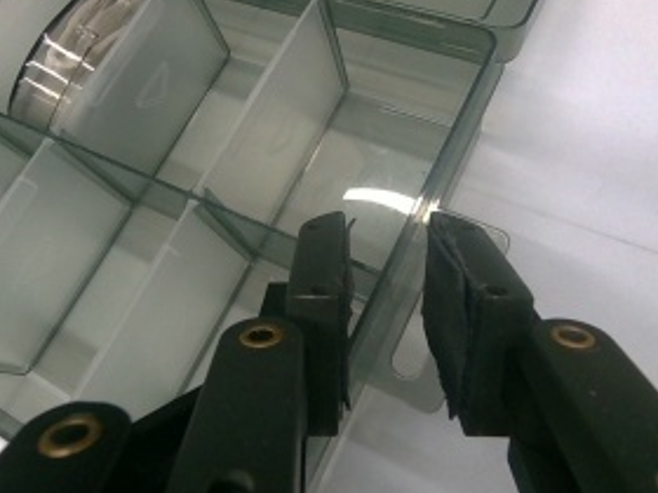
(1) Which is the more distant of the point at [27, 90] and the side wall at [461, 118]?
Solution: the point at [27, 90]
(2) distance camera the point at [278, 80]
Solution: 13.0 centimeters
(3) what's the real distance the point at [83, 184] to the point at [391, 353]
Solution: 10.0 centimeters
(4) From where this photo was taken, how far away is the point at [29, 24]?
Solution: 16.6 centimeters
